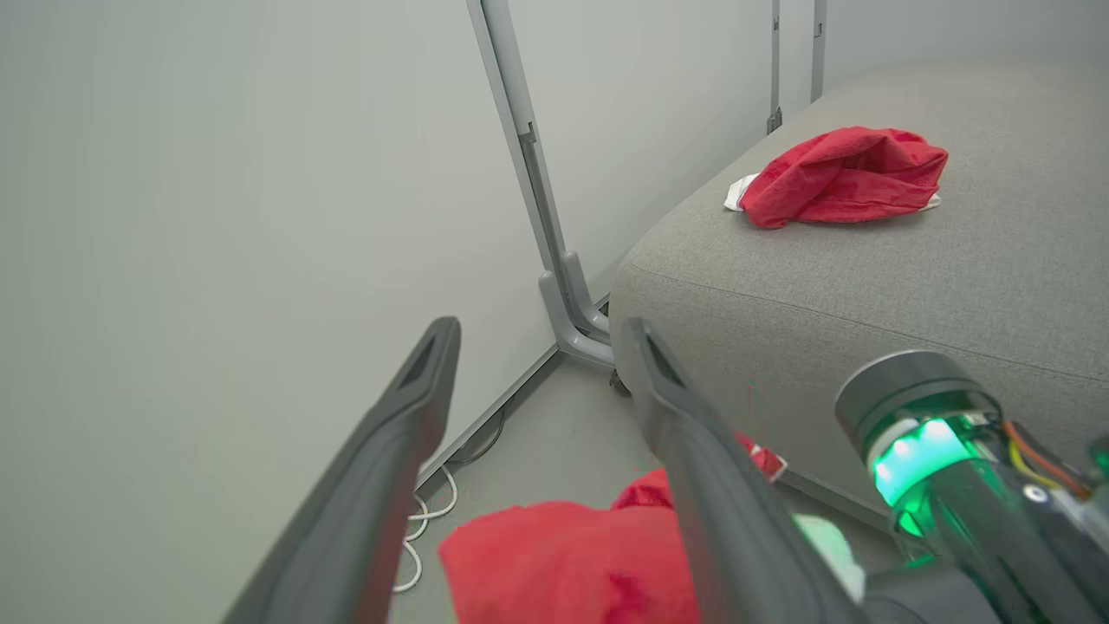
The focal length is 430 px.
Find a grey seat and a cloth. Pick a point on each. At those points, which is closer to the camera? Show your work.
Grey seat: at (972, 280), depth ≈ 35.8 cm
Cloth: at (856, 176), depth ≈ 43.9 cm
Comparison: 35.8 < 43.9
Answer: grey seat
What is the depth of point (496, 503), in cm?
71.1
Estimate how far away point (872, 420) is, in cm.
12.2
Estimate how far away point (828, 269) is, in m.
0.427
